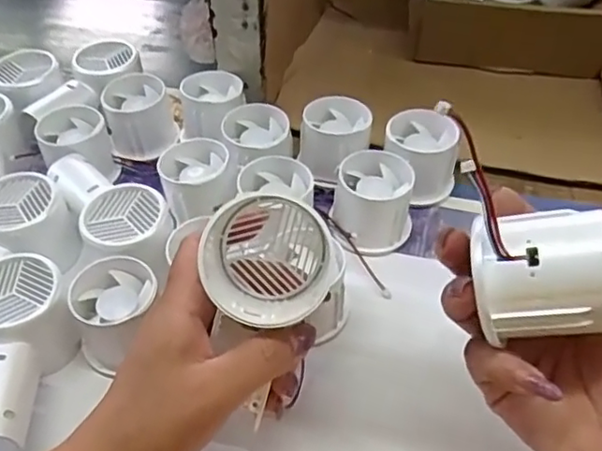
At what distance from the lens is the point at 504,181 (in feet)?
1.607

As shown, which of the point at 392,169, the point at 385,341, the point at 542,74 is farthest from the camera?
the point at 542,74

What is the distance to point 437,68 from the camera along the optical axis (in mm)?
615

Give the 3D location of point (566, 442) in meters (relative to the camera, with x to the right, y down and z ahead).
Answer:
(0.115, 0.094, 0.276)

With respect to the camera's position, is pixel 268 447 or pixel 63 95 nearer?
pixel 268 447

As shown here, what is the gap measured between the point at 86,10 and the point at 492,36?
4.615ft

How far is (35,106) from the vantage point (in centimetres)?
48.3

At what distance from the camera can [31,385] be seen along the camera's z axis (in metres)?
0.337

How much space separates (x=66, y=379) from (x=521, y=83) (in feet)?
1.558

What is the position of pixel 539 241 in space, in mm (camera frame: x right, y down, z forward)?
(96, 7, 255)

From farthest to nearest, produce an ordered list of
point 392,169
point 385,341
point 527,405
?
point 392,169
point 385,341
point 527,405

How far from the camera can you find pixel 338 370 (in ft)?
1.233

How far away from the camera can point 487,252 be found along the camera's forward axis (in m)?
0.258

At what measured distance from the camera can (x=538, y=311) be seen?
0.252 m

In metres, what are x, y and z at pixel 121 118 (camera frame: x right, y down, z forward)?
(-0.140, -0.084, 0.476)

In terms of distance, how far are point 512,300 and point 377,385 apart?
5.47 inches

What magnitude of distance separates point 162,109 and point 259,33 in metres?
0.099

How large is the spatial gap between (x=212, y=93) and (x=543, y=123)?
0.928 ft

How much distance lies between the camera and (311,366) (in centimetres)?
37.6

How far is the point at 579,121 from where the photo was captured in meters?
0.539

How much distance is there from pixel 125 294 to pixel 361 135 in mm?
206

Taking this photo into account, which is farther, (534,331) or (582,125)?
(582,125)

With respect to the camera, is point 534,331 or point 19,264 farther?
point 19,264
